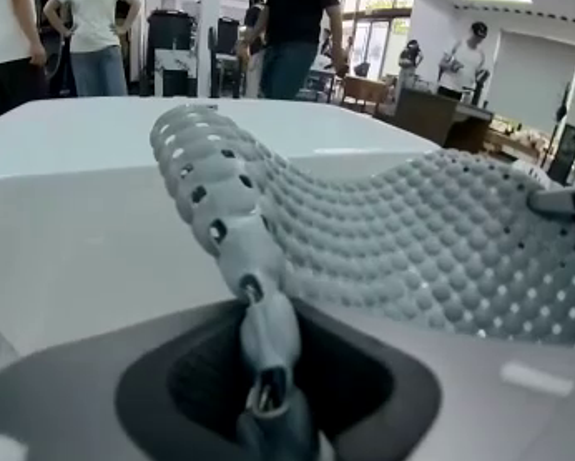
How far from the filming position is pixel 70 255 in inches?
14.47

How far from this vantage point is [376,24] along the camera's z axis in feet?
15.479

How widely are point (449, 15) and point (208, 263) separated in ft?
20.782

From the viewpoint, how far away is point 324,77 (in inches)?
126.07

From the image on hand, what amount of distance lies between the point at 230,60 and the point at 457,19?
488.3 centimetres

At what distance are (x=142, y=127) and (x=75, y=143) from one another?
0.166m

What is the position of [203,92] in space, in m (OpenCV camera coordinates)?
(-1.044, -1.691, 2.686)

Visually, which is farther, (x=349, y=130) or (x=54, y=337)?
(x=349, y=130)

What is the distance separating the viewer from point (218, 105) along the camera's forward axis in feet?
3.019

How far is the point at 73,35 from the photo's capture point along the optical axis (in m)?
1.003

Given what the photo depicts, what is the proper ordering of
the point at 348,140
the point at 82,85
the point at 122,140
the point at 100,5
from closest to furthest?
the point at 122,140
the point at 348,140
the point at 100,5
the point at 82,85

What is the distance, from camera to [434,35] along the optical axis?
157.62 inches

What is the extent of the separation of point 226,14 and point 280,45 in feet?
22.471

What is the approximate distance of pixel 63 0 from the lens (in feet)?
2.774

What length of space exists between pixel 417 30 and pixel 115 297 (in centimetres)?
669.1

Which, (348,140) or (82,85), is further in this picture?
(82,85)

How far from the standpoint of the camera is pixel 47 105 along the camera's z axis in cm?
57.4

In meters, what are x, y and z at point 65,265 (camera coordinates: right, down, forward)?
(-0.402, 0.085, 0.373)

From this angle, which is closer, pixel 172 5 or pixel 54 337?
pixel 54 337

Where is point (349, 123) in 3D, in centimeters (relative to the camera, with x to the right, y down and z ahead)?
(24.1, -39.0, 87.3)

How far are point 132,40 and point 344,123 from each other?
3042 millimetres

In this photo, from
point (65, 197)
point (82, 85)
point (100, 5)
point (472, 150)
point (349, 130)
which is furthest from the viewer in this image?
point (472, 150)

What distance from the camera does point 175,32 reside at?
7.301 feet
